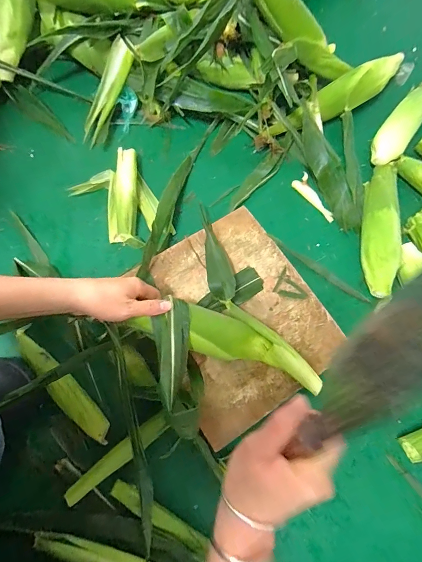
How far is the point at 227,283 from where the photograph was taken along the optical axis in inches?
20.19

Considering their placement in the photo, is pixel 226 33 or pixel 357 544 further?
pixel 226 33

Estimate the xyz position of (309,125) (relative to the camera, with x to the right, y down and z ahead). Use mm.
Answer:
(158, -250, 526)

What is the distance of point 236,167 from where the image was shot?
601 millimetres

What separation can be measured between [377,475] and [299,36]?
2.319ft

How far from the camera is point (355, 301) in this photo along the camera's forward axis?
54.0 cm

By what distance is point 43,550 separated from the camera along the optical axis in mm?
417

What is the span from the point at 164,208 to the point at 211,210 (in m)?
0.086

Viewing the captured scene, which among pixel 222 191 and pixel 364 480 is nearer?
pixel 364 480

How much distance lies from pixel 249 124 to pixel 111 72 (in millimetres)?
261

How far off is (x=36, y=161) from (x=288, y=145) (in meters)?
0.463

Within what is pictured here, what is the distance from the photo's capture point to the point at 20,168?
59.0 cm

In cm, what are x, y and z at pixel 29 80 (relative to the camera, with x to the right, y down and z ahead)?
(-32.9, -36.4, 59.5)

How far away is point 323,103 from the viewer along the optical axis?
0.595m

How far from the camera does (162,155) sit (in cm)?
60.5

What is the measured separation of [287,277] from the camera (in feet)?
1.739

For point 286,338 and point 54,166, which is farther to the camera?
point 54,166

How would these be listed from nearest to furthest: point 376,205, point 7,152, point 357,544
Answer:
point 357,544
point 376,205
point 7,152

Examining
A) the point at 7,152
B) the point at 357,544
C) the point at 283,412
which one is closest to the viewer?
the point at 283,412

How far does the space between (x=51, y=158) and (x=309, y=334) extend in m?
0.543

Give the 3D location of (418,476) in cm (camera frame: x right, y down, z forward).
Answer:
(29.3, 27.7, 46.3)

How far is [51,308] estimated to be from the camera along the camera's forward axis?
0.374 metres

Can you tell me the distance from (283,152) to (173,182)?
0.216 meters
